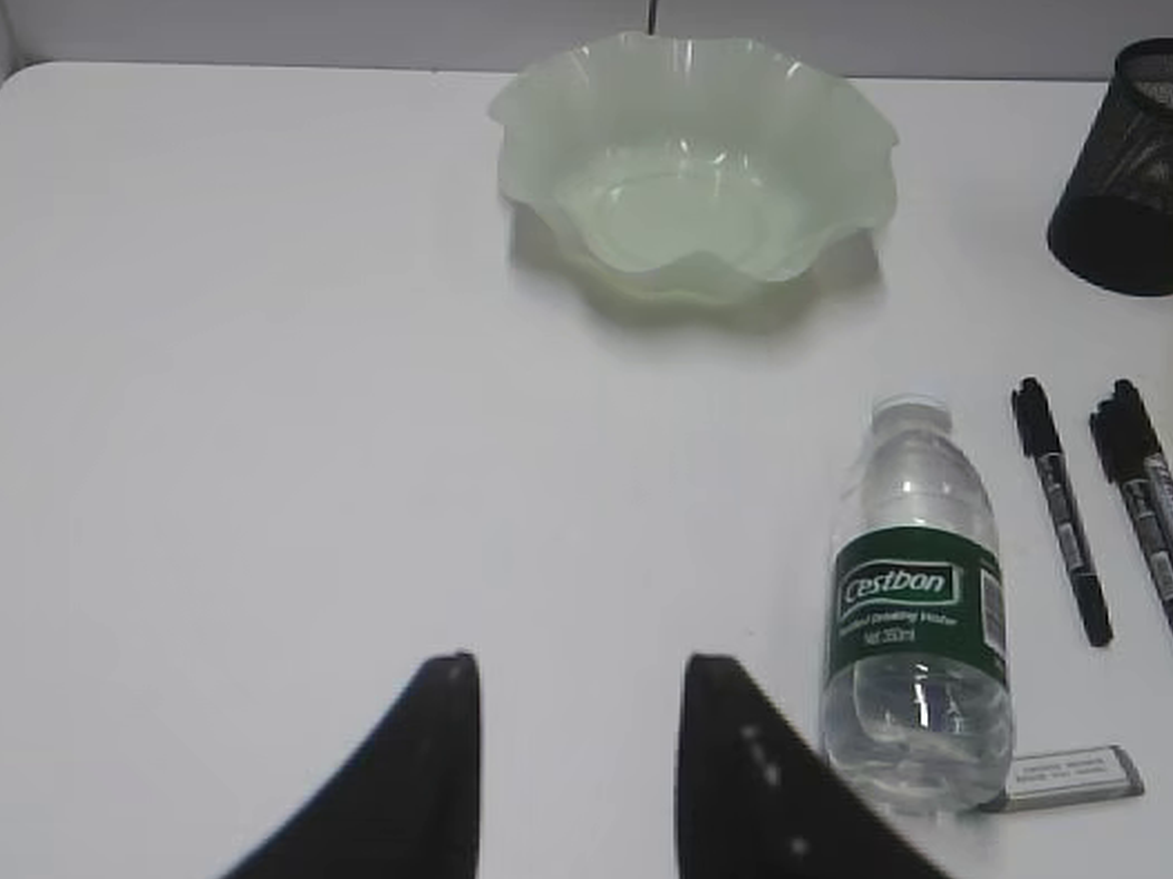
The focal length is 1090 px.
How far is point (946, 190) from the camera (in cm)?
63.6
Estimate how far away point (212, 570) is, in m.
0.434
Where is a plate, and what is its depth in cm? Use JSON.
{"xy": [696, 159], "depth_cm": 64.3}
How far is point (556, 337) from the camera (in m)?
0.537
